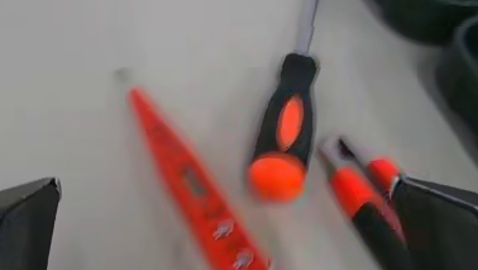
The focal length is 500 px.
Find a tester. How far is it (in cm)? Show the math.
Position in the image: (194, 188)
Endpoints: (169, 191), (204, 167)
Size in the image = √((204 - 169)² + (191 - 167)²) = 42 px
Physical size ≈ 1.7 cm
Depth = focal length · physical size / size in the image = 500 · 1.7 / 42 = 20.2 cm
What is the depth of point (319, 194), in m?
0.206
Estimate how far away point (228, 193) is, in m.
0.202
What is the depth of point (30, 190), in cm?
9.2
